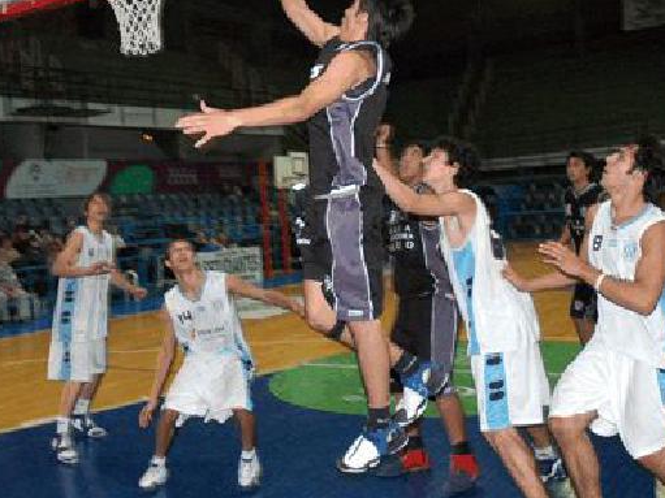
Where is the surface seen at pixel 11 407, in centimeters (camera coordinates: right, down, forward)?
(-283, 140, 747)

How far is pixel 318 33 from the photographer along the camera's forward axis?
461cm

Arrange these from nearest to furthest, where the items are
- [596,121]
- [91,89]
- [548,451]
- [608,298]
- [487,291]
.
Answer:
1. [608,298]
2. [487,291]
3. [548,451]
4. [91,89]
5. [596,121]

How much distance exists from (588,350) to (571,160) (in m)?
3.29

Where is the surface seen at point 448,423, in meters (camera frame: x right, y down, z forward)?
(0.65, 0.98, 4.75)

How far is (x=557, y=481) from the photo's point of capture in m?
4.72

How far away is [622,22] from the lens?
2806 centimetres

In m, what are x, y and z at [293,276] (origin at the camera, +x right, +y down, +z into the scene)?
(-0.84, 0.59, 18.12)

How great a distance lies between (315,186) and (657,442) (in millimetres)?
1888

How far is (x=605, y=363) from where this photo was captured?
11.7 ft

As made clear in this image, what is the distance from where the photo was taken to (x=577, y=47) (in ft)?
95.6

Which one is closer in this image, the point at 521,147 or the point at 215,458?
the point at 215,458

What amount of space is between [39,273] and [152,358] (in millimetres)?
6244

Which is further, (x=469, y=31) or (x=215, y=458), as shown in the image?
(x=469, y=31)

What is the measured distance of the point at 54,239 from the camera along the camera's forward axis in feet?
49.6

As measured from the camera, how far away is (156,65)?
24870 millimetres

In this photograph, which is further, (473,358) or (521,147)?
(521,147)

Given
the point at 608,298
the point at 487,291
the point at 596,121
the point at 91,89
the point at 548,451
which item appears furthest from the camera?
the point at 596,121

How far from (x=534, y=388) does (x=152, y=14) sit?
420 cm

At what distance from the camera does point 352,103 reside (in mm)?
3944

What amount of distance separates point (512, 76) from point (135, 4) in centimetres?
2531

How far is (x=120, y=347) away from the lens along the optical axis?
10520 millimetres

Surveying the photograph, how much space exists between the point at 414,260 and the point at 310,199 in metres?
1.25
